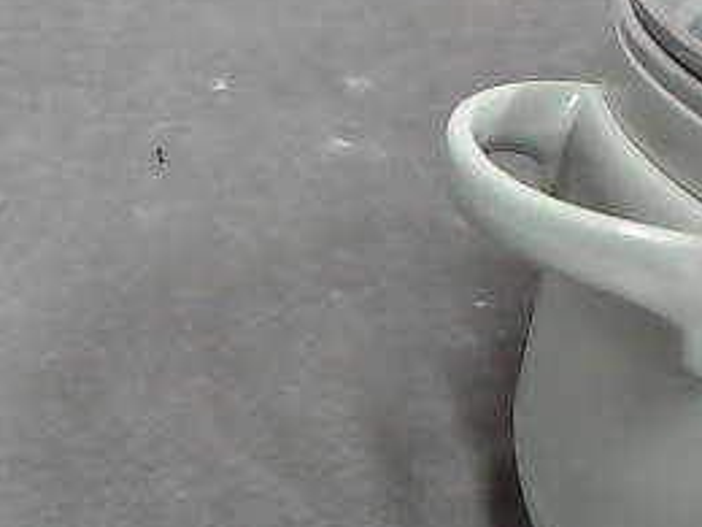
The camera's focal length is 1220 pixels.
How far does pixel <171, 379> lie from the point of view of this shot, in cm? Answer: 37.1
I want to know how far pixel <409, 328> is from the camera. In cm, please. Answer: 40.4
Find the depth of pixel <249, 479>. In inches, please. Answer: 13.1
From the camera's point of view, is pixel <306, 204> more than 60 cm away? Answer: No.
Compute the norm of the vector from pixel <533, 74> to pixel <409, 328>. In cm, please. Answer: 24.9
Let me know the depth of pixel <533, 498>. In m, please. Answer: 0.283
